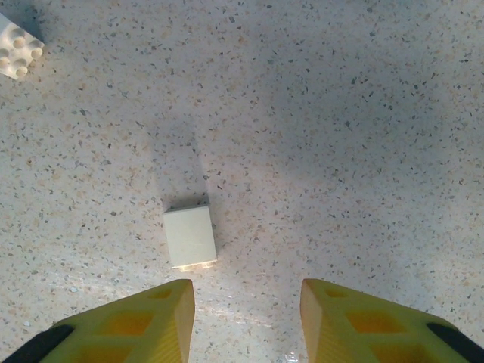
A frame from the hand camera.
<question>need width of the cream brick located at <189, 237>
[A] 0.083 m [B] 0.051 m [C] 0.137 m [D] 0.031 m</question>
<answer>D</answer>
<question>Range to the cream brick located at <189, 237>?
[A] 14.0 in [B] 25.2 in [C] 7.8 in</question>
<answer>C</answer>
